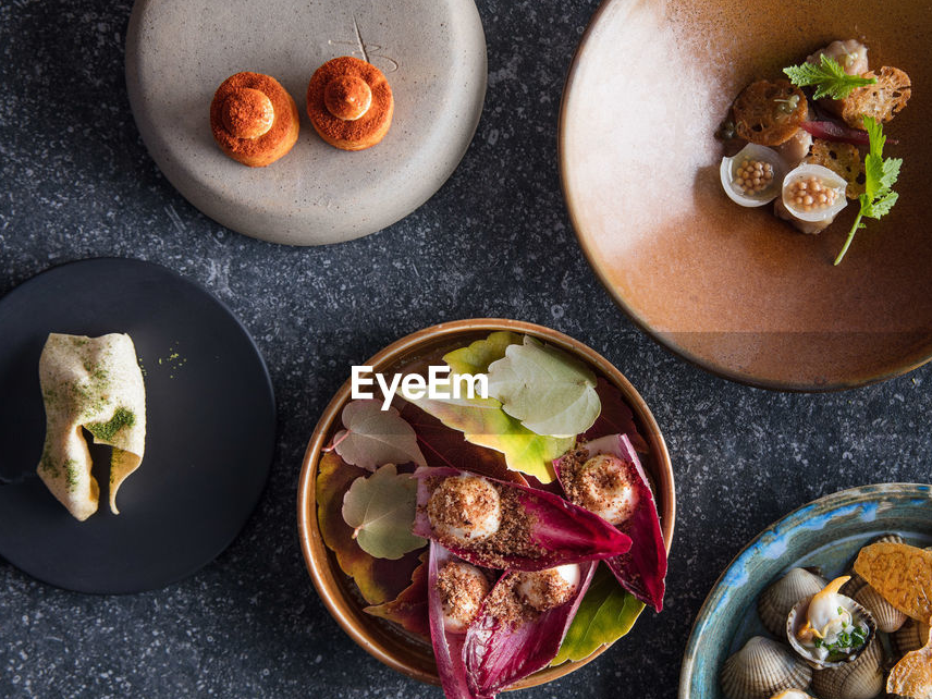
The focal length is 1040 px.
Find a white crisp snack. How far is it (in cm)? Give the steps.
Position in the image: (94, 408)
Opposite edges: (83, 519), (94, 339)
Apparent size = sqrt((94 - 83)^2 + (519 - 339)^2) = 180 px
Physical size ≈ 8.0 cm
Distance = focal length * physical size / apparent size = 1040 * 8.0 / 180 = 46.2 cm
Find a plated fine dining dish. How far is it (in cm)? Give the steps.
Position in the image: (488, 511)
Opposite edges: (421, 678), (563, 335)
Apparent size = sqrt((563 - 421)^2 + (678 - 335)^2) = 371 px
Physical size ≈ 16.0 cm
Distance = focal length * physical size / apparent size = 1040 * 16.0 / 371 = 44.9 cm
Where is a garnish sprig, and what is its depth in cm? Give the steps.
Position in the image: (874, 182)
Opposite edges: (839, 265), (884, 130)
Apparent size = sqrt((884 - 839)^2 + (265 - 130)^2) = 142 px
Physical size ≈ 6.2 cm
Distance = focal length * physical size / apparent size = 1040 * 6.2 / 142 = 45.4 cm
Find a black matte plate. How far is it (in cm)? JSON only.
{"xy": [179, 429], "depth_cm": 47.7}
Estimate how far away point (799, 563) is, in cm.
49.4
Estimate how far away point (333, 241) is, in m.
0.481
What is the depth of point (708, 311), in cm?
46.4
